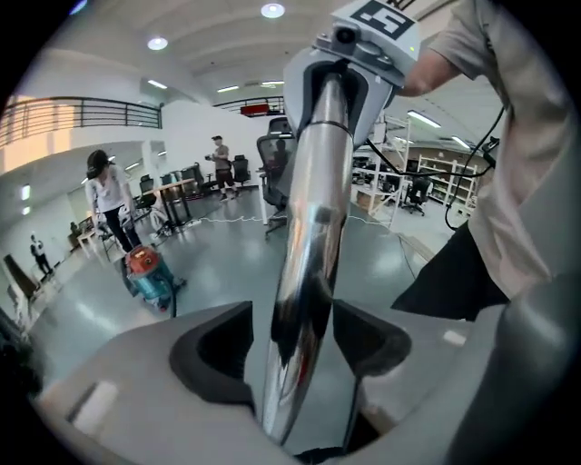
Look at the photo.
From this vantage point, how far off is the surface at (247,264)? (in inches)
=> 47.8 inches
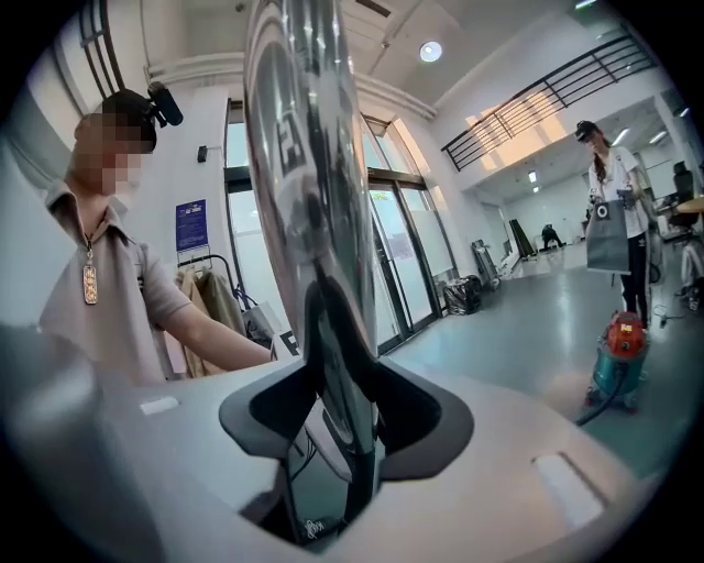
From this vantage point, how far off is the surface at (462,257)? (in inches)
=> 110.1 inches
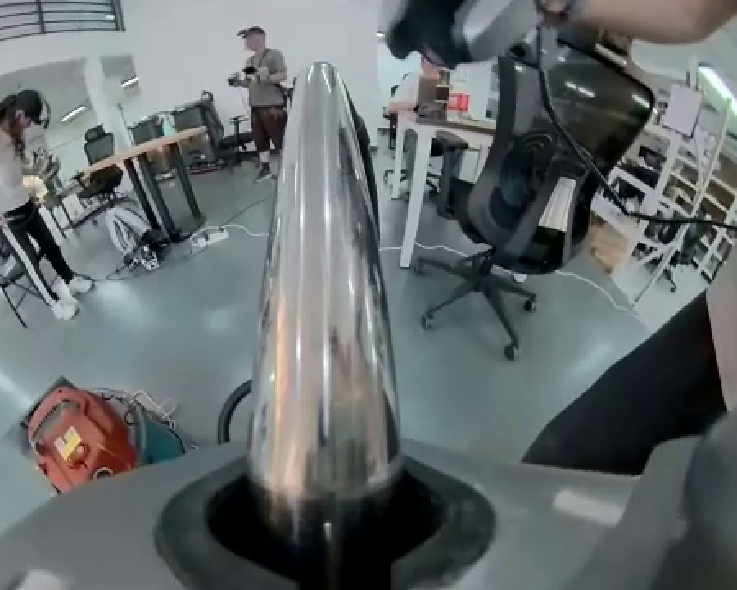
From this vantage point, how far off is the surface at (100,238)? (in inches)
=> 63.7 inches
